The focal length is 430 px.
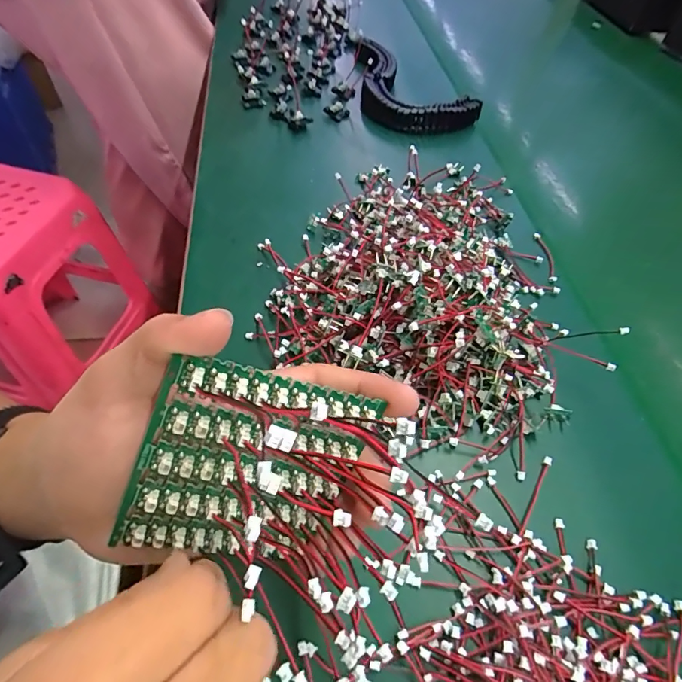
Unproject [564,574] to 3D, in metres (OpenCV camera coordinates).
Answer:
(0.110, 0.116, 0.214)

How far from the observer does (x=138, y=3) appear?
540 millimetres

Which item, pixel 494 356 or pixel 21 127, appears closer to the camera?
pixel 494 356

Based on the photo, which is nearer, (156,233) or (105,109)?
(105,109)

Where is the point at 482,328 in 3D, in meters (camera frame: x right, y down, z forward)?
(0.084, -0.007, 0.258)

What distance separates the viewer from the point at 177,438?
15.4 centimetres

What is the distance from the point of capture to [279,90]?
491 millimetres

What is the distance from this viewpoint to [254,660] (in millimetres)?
119

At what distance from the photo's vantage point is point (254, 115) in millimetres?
482

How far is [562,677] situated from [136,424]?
20.4cm

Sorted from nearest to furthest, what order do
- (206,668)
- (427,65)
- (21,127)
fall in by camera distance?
(206,668), (427,65), (21,127)

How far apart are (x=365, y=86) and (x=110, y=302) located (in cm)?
105.3

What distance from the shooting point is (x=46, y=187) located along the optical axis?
2.586 ft

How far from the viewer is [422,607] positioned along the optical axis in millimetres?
215

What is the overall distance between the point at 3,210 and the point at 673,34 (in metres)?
1.21

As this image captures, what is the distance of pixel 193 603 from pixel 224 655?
0.01m

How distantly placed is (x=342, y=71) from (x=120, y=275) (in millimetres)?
663

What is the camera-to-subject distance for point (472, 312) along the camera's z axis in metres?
0.27

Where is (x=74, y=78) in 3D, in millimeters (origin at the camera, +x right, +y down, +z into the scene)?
(-385, -380, 627)

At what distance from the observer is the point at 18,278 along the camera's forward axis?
710mm

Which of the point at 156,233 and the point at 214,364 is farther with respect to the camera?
the point at 156,233

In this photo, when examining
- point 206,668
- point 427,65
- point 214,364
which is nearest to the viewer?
point 206,668
